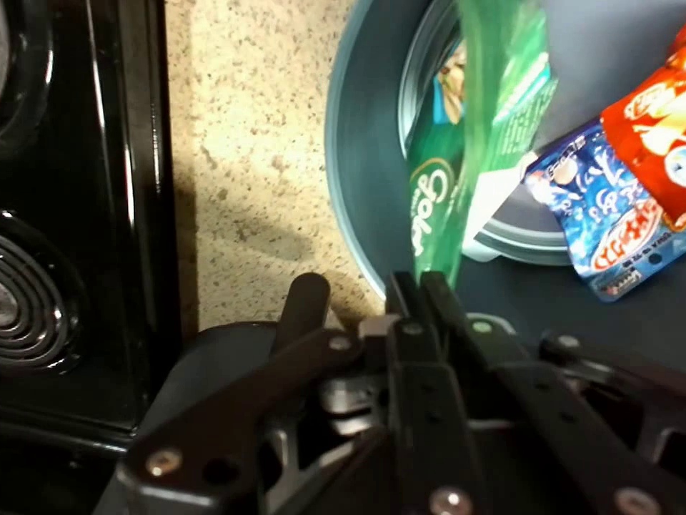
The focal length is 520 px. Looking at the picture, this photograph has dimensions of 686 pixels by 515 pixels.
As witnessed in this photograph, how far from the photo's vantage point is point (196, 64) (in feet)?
1.260

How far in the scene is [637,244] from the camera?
13.65 inches

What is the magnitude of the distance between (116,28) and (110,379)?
31.1 cm

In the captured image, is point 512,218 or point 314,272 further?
point 314,272

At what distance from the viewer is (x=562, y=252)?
1.222 ft

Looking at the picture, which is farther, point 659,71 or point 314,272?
point 314,272

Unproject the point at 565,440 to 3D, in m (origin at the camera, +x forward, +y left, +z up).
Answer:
(0.084, -0.035, -0.029)

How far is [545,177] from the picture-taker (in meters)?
0.344

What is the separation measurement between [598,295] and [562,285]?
23mm

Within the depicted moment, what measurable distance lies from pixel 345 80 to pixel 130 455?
0.213m

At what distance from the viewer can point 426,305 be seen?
150 mm

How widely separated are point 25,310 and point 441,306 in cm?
42.5

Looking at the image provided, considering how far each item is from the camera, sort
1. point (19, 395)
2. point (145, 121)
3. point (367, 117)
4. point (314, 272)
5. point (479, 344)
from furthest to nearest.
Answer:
1. point (19, 395)
2. point (314, 272)
3. point (145, 121)
4. point (367, 117)
5. point (479, 344)

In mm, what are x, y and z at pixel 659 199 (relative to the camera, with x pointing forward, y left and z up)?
(328, -193, 36)

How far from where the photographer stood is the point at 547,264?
1.239ft

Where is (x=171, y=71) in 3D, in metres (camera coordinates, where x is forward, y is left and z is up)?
(0.389, 0.129, 0.139)

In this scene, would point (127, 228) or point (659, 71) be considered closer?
point (659, 71)

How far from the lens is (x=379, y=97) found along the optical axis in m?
0.302

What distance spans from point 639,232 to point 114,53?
0.354 m

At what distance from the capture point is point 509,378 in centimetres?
10.3

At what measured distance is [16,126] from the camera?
36.6 centimetres

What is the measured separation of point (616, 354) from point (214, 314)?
0.422 m

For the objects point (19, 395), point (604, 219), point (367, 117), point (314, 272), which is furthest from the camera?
point (19, 395)
